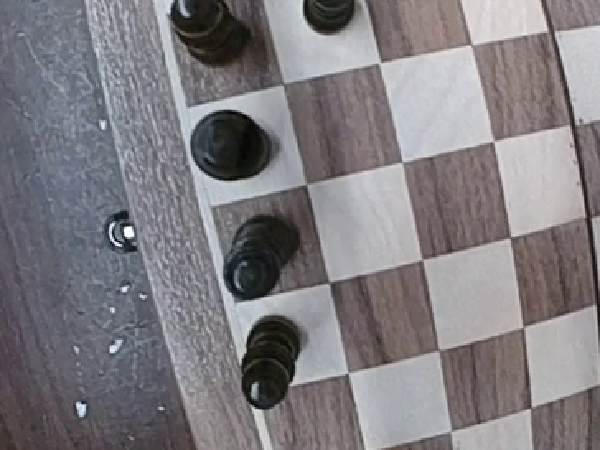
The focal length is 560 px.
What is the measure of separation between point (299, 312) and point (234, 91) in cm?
7.0

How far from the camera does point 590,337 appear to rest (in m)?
0.173

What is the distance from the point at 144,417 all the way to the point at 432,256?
0.406 feet

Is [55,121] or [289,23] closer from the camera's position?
[289,23]

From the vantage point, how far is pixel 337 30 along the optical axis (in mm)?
158

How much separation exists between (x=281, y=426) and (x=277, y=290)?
46 millimetres

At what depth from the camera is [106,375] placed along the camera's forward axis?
0.199m

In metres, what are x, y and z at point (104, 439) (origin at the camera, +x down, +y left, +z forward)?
(0.086, 0.077, 0.203)

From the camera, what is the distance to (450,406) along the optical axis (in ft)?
0.576

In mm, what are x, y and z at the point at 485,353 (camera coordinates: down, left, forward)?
(42, -61, 173)

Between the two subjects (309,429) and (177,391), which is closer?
(309,429)

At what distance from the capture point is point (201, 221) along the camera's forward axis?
16.8cm

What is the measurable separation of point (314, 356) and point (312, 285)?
0.076 feet

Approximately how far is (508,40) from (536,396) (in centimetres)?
11.8

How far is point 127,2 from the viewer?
16.0 centimetres

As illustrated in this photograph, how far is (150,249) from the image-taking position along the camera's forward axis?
0.554 feet

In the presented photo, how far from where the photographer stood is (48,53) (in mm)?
184

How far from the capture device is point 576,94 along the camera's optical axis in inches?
6.42

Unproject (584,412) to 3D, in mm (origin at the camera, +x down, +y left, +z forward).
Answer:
(68, -103, 177)

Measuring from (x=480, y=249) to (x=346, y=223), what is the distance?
43 mm

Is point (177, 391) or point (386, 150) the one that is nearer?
point (386, 150)
